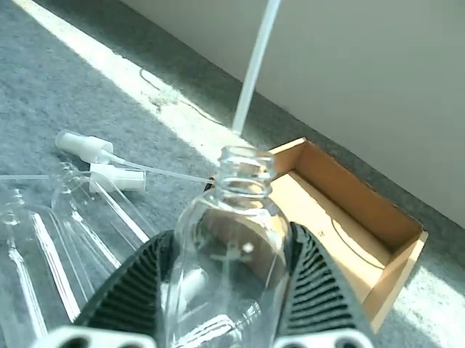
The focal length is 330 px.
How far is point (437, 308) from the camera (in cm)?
29.6
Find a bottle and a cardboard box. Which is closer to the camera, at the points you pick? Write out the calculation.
Bottle: pixel (233, 232), depth ≈ 10.6 cm
Cardboard box: pixel (375, 242), depth ≈ 32.9 cm
Comparison: 10.6 < 32.9
Answer: bottle
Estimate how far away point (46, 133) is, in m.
0.281
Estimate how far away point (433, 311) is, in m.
0.291
